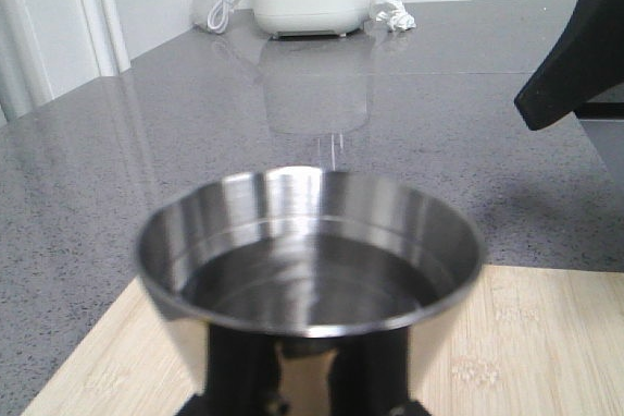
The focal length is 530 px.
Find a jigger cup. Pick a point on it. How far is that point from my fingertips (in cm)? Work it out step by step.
Where the fingertips would meet: pixel (301, 390), depth ≈ 11.6 cm
Jigger cup: pixel (308, 286), depth ≈ 10.7 cm
Forward = object depth - fingertip depth = 10.7 - 11.6 = -0.9 cm
Right of the fingertips ≈ 0.1 cm
Down from the fingertips ≈ -2.3 cm
Total distance = sqrt(forward^2 + right^2 + down^2) = sqrt((-0.9)^2 + 0.1^2 + (-2.3)^2) = 2.5 cm
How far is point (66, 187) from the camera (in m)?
0.47
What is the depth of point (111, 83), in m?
0.77
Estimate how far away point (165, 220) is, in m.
0.09
